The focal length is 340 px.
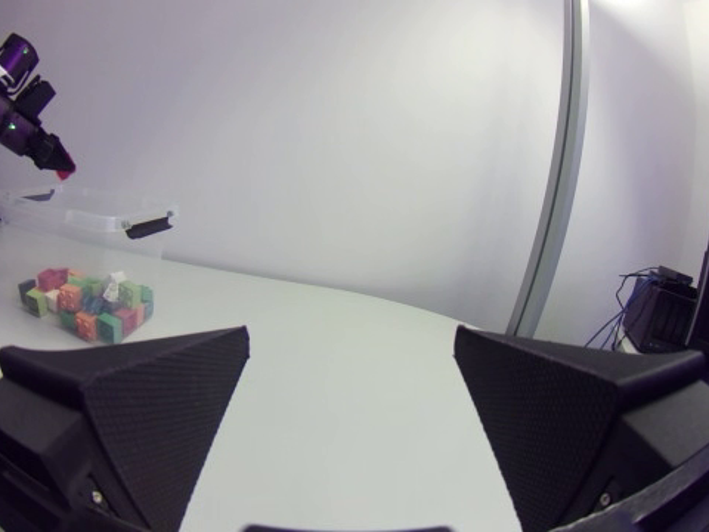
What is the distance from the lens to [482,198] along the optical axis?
841 millimetres

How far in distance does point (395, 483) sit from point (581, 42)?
86.8 centimetres

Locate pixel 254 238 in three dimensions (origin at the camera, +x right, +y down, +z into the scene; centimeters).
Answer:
(-23.7, -6.4, 77.3)

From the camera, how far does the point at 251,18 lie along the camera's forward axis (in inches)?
24.40

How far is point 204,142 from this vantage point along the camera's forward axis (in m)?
0.690

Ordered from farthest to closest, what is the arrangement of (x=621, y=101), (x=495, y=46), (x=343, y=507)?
1. (x=621, y=101)
2. (x=495, y=46)
3. (x=343, y=507)

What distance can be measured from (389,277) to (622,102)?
3.530ft

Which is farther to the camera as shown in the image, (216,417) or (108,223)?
(108,223)

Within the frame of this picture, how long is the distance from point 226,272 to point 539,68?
1.043 metres

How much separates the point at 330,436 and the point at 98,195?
0.516 m

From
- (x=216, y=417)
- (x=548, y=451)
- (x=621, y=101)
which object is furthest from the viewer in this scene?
(x=621, y=101)

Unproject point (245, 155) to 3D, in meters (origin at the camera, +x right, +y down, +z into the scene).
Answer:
(-0.251, -0.252, 0.717)

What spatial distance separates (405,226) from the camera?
0.827 m

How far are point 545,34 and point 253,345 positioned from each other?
1.147 meters

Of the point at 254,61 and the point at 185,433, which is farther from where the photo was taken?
the point at 254,61

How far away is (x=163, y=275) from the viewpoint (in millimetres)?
629

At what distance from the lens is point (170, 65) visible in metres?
0.618

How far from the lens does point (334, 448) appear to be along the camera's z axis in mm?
307

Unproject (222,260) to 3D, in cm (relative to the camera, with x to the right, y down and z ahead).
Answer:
(-32.1, -1.0, 77.3)

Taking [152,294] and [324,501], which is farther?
[152,294]

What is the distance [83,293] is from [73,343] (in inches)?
3.06

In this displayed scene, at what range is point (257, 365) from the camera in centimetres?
42.5

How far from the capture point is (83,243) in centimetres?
29.2
